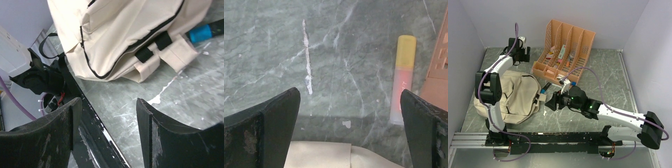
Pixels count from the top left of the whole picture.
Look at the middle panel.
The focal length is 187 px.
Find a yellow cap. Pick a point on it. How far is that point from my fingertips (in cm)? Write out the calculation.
Where the fingertips would meet: pixel (349, 91), depth ≈ 14.9 cm
Yellow cap: pixel (406, 51), depth ≈ 23.9 cm
Forward = object depth − fingertip depth = 23.9 − 14.9 = 9.0 cm
Right of the fingertips ≈ 6.9 cm
Down from the fingertips ≈ -4.0 cm
Total distance = √(forward² + right² + down²) = √(9.0² + 6.9² + (-4.0)²) = 12.0 cm
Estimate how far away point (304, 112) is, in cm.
26.1
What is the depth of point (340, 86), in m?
0.26
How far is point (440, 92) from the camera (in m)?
0.20
